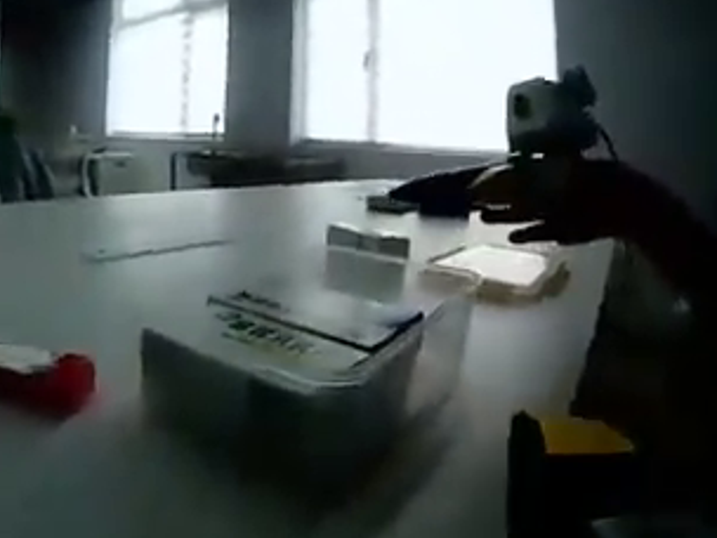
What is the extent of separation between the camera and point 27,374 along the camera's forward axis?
0.25 meters

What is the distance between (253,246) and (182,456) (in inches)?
22.26

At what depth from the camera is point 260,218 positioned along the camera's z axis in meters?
1.06

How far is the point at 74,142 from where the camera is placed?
3.17m

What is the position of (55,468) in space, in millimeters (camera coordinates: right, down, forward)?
(-147, 111, 210)

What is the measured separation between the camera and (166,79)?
393.9 centimetres

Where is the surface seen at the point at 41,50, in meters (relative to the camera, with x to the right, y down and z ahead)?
(-3.739, -2.585, 4.688)

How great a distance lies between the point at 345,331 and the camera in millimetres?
295

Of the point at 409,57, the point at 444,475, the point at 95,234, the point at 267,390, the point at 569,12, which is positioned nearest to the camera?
the point at 267,390

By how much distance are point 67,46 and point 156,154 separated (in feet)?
7.29

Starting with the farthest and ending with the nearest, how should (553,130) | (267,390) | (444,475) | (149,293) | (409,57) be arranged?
(409,57) → (149,293) → (553,130) → (444,475) → (267,390)

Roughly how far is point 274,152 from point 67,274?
9.831ft

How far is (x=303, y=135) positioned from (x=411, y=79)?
0.90 meters

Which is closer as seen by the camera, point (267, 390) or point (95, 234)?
point (267, 390)

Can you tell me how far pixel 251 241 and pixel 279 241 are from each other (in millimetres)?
49

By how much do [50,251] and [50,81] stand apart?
5.58 meters

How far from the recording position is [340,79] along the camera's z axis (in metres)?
3.05

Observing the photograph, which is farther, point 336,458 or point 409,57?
point 409,57

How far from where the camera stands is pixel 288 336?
0.28 metres

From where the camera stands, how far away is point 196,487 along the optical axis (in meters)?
0.23

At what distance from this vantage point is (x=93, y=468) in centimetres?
21.9

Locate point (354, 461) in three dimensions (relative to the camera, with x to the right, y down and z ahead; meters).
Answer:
(0.002, 0.106, 0.263)

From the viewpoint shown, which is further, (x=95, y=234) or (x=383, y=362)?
(x=95, y=234)
